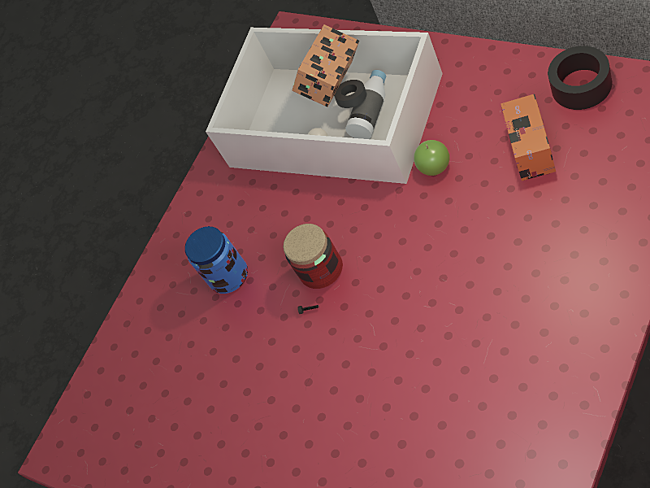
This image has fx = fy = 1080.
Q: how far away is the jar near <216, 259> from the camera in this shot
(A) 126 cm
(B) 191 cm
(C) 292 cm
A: B
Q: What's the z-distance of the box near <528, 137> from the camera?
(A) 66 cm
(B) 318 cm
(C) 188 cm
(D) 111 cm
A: C
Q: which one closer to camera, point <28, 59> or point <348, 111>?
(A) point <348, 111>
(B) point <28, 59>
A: A
